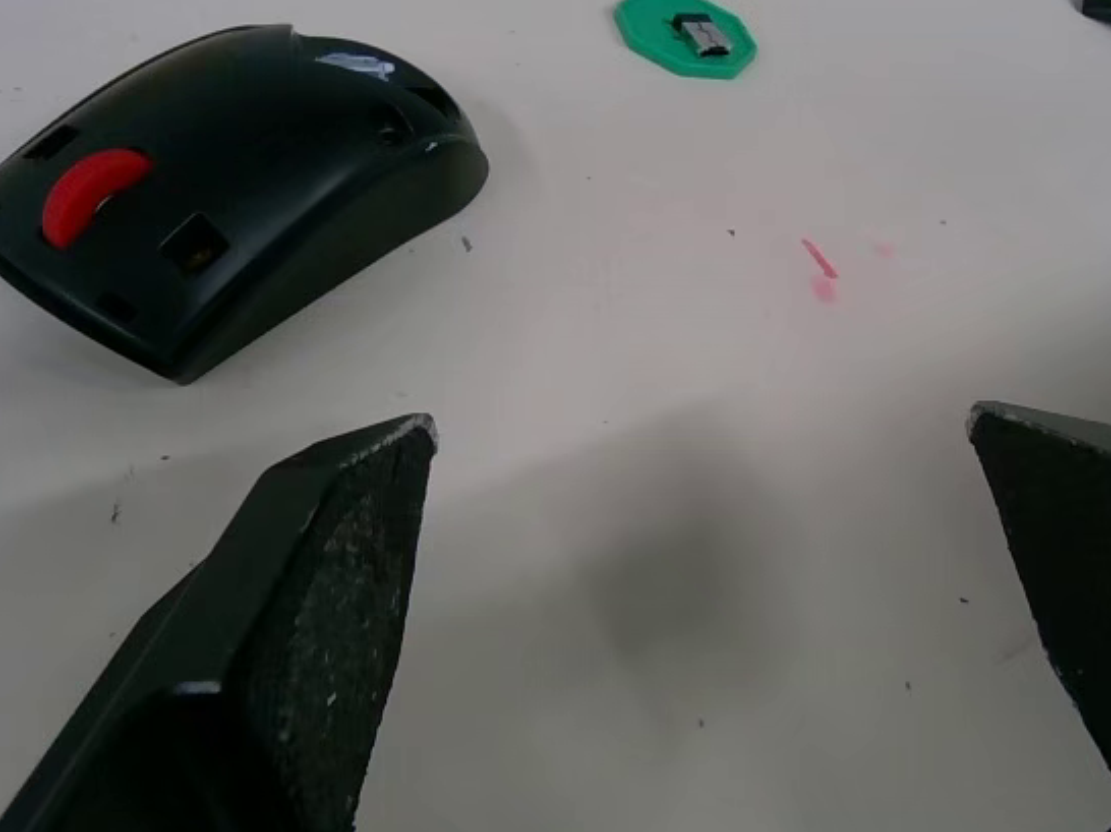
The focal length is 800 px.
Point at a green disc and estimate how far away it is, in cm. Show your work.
Location: (676, 29)
Opposite edges: (624, 1), (746, 65)
Span in the image = √((746 − 624)² + (65 − 1)²) = 138 px
True span ≈ 4.4 cm
Distance from the camera = focal length × true span / span in the image = 800 × 4.4 / 138 = 25.5 cm
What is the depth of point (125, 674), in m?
0.057
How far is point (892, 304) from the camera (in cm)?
20.1
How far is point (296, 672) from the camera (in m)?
0.062
